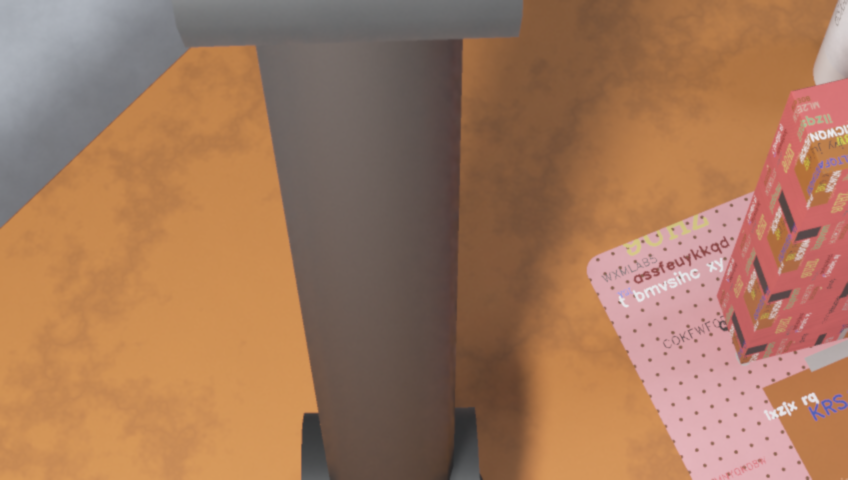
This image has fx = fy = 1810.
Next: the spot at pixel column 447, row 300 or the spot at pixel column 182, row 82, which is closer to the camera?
The spot at pixel column 447, row 300, by the look of it.
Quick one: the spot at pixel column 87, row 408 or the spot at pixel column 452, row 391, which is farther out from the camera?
The spot at pixel column 87, row 408.
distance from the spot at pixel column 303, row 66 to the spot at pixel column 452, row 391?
It comes to 14.3 inches.
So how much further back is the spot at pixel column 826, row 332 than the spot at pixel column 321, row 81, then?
About 24.2 inches.
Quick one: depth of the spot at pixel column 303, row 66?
About 23.3 inches from the camera.
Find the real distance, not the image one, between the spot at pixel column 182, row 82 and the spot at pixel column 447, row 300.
Estimated: 22.5 inches.
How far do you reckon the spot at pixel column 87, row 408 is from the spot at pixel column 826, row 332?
Best guess: 19.6 inches.
